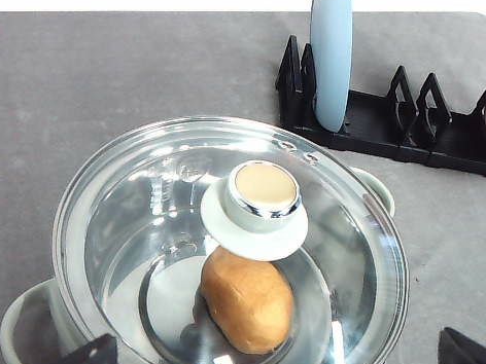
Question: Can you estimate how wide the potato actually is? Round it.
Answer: About 7 centimeters

